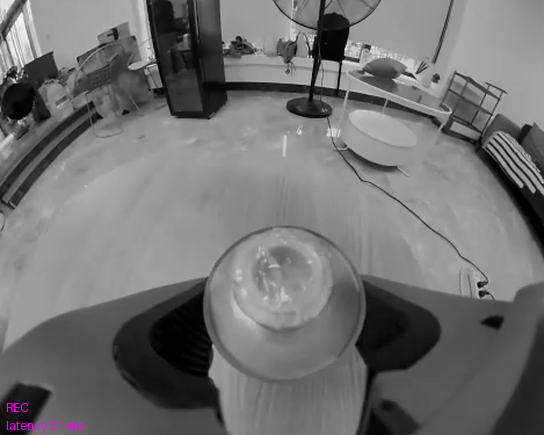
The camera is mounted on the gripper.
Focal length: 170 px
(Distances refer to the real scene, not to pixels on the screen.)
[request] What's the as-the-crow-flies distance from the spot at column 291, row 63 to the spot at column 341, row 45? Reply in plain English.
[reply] Estimated: 539 mm.
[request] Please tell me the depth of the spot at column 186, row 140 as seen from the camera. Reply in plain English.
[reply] Depth: 1081 mm.
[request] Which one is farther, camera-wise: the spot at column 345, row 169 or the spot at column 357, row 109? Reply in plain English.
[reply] The spot at column 357, row 109 is further.
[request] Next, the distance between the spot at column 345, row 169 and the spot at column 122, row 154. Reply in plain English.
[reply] Approximately 1541 mm.
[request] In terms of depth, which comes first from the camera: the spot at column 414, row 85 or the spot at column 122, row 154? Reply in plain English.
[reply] It looks like the spot at column 122, row 154 is nearer.
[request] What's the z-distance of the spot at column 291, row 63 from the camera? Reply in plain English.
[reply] I'd say 1345 mm.
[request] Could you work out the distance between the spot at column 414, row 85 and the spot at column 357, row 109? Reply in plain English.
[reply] Approximately 821 mm.
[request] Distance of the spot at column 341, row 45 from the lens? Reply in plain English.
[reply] 1133 mm.
